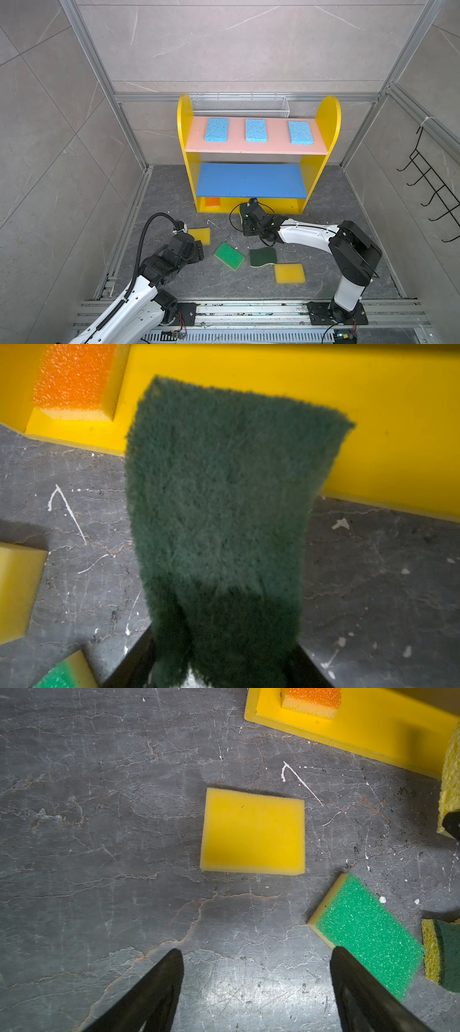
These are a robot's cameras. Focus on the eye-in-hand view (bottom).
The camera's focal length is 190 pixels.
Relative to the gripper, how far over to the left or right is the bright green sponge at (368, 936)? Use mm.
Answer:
right 117
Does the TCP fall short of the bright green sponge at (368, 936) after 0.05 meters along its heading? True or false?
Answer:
True
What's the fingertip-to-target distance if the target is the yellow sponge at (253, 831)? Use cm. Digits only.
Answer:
11.2
